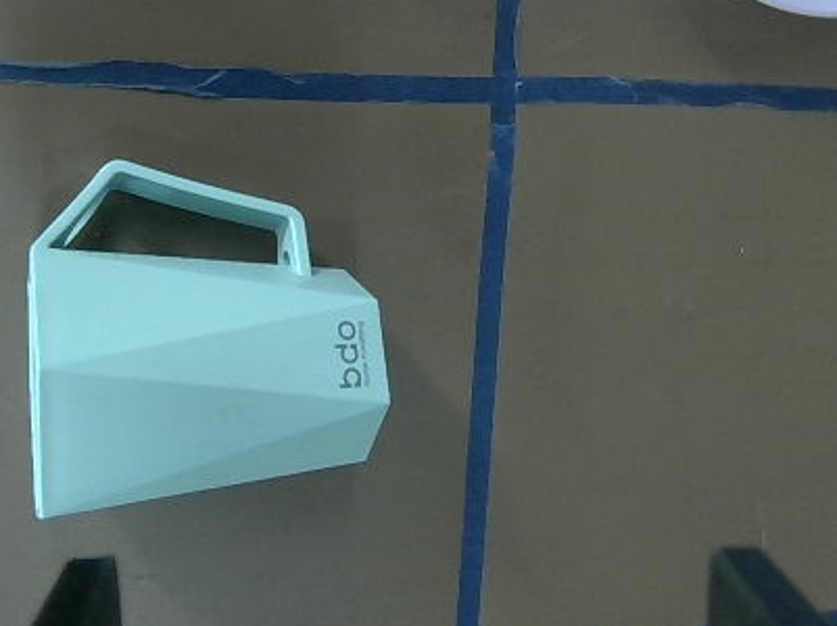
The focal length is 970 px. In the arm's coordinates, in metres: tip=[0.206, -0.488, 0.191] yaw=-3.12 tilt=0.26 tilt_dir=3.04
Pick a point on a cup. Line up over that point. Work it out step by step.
Cup: pixel (195, 378)
Spot straight below the gripper: (263, 363)
Error right in the picture ≈ -0.021 m
Error up in the picture ≈ -0.001 m
Picture right, in the arm's axes = (cos(yaw), sin(yaw)) = (cos(-3.12), sin(-3.12)) = (-1.000, -0.022)
Picture up, in the arm's axes = (-sin(yaw), cos(yaw)) = (0.022, -1.000)
Move = error right × picture right + error up × picture up = -0.021 × (-1.000, -0.022) + (-0.001) × (0.022, -1.000) = (0.021, 0.001) m
Target = tip + move = (0.206, -0.488) + (0.021, 0.001) = (0.227, -0.487) m
Distance to move = √(0.021² + 0.001²) = 0.021 m
Lined up before moving (within 0.02 m)? 0.021 ≥ 0.02, so no
